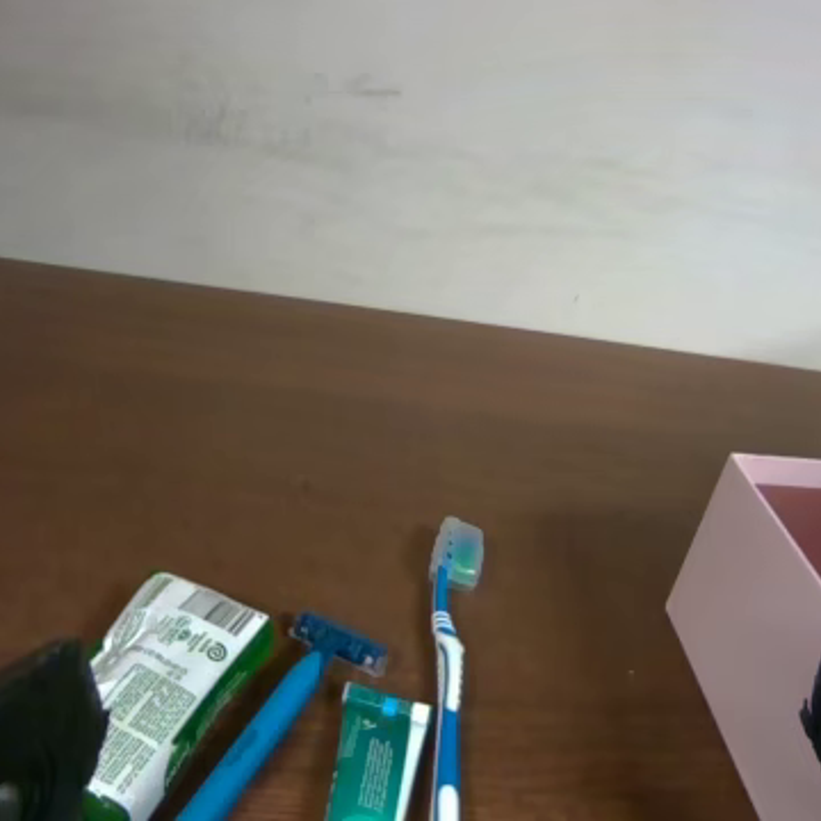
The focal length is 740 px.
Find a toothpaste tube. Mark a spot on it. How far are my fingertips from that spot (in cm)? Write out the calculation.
Where the fingertips would meet: at (455, 674), depth: about 9.5 cm
Toothpaste tube: at (386, 721), depth: about 27.1 cm
Forward = object depth - fingertip depth = 27.1 - 9.5 = 17.6 cm
Right of the fingertips: about -2.7 cm
Down from the fingertips: about 8.0 cm
Straight-line distance = sqrt(forward^2 + right^2 + down^2) = sqrt(17.6^2 + (-2.7)^2 + 8.0^2) = 19.5 cm
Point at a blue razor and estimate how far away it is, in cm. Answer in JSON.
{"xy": [336, 641], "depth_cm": 29.9}
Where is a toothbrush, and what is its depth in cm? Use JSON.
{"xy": [457, 555], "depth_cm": 35.3}
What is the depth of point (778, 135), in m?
0.561
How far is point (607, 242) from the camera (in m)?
0.603
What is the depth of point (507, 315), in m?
0.634
